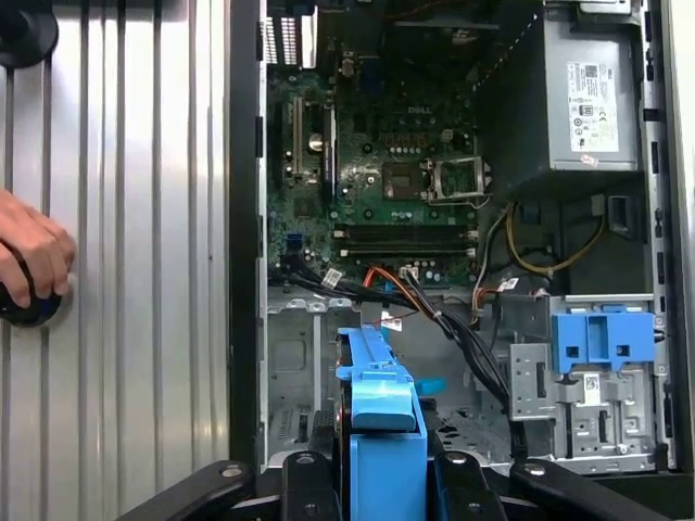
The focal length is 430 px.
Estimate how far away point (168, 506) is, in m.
0.090
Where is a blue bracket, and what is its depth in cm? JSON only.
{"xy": [389, 439], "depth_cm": 11.4}
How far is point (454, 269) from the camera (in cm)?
48.6
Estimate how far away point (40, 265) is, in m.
0.416
